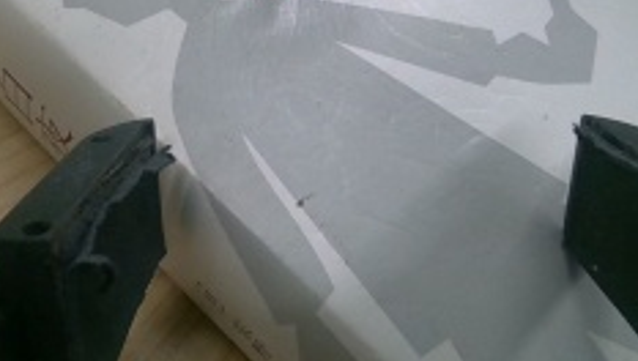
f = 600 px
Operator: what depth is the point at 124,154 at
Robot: 8 cm
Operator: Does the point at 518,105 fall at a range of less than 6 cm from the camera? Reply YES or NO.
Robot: NO
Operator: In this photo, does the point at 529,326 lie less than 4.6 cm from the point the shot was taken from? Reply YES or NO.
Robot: NO
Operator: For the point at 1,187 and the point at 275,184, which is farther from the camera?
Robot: the point at 1,187
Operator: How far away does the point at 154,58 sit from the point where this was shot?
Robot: 10 cm
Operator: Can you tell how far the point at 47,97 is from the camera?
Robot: 11 cm
